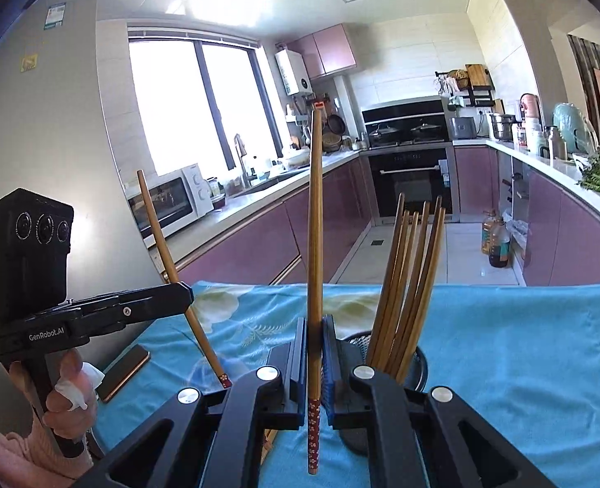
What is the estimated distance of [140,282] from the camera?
549mm

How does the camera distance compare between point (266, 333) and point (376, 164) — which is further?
point (376, 164)

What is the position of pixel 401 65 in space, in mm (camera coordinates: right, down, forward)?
(1040, -1938, 2067)

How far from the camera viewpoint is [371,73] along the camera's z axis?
2268mm

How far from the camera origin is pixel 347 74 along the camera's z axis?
2.378 meters

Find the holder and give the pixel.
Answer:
(418, 361)

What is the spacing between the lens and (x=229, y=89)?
1.855 m

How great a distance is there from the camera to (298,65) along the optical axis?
220.3 cm

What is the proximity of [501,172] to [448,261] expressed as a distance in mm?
840

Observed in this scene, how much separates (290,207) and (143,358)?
1.054 m

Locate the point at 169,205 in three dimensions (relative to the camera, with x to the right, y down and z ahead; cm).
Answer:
(-53.2, -16.4, 93.5)

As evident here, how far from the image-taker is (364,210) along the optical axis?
242.3 centimetres

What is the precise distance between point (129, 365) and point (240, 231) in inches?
27.37

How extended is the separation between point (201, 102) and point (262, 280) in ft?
4.753

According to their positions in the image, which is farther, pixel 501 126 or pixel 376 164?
pixel 376 164

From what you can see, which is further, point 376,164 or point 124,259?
point 376,164

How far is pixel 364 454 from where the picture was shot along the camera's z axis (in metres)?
0.170

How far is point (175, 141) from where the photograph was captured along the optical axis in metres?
1.432
